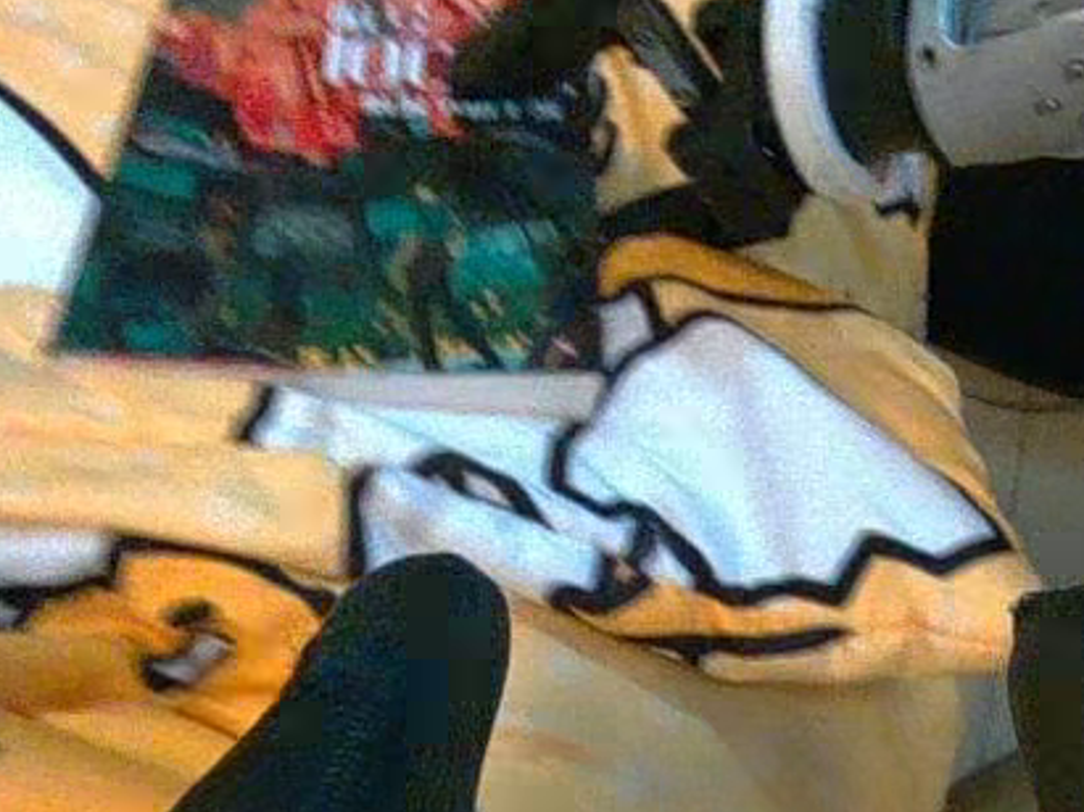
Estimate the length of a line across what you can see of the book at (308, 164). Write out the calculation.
Real span ≈ 13.0 cm
Endpoints: (121, 150), (592, 187)
Span in pixels = √((592 - 121)² + (187 - 150)²) = 472 px
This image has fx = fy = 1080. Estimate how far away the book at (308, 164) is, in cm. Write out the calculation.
Depth = focal length × real span / span in pixels = 1080 × 13.0 / 472 = 29.7 cm
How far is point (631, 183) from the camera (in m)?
0.333
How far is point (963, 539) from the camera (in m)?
0.254
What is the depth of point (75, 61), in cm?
31.8
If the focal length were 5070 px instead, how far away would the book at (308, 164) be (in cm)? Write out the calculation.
Depth = focal length × real span / span in pixels = 5070 × 13.0 / 472 = 139.6 cm
